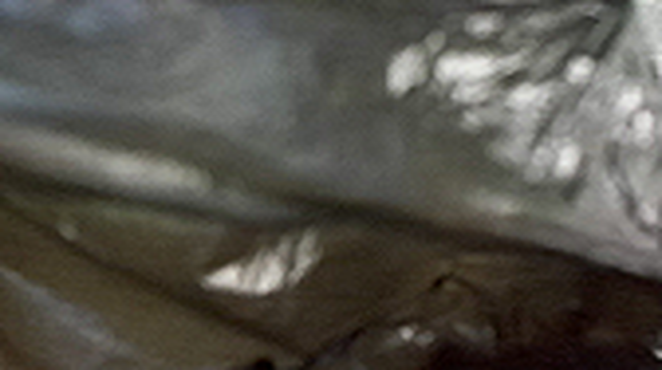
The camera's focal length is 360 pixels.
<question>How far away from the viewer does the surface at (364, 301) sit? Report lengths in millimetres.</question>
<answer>Roughly 128 mm from the viewpoint.</answer>
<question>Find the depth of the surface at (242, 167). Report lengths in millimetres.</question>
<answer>Its depth is about 121 mm.</answer>
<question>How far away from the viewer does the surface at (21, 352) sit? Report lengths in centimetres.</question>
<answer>11.4 cm or so.</answer>
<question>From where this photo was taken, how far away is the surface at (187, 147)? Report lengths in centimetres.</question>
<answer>Maybe 11.9 cm.</answer>
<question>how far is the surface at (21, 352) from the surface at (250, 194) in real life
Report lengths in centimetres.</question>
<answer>Around 8.8 cm.</answer>
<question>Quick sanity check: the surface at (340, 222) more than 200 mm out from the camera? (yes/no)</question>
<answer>no</answer>
